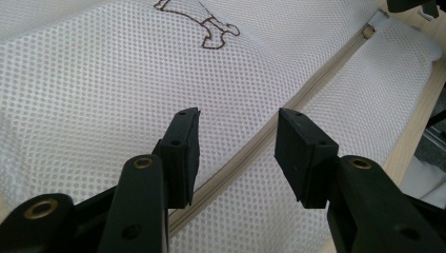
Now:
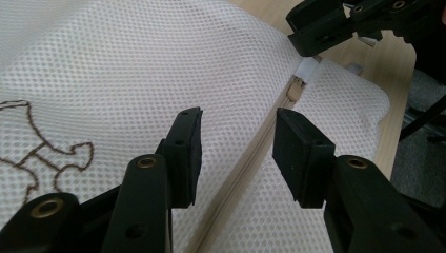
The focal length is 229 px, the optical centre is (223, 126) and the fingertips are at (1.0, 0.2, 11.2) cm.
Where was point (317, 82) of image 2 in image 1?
[383, 33]
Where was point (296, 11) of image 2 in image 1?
out of view
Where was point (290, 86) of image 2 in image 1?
[357, 37]
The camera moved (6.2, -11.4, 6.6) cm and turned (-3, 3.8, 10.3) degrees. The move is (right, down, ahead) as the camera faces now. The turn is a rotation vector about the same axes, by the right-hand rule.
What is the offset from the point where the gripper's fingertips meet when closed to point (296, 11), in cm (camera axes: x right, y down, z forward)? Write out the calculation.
In image 1: out of view, so can't triangulate
Estimated depth ≈ 18.6 cm
Right of the camera ≈ 6.0 cm
Down from the camera ≈ -9.5 cm
Offset = (right, down, depth) - fingertips = (6.0, -9.5, 18.6) - (1.0, 0.2, 11.2) = (5.0, -9.7, 7.4) cm
Is that point where the fingertips would close? no
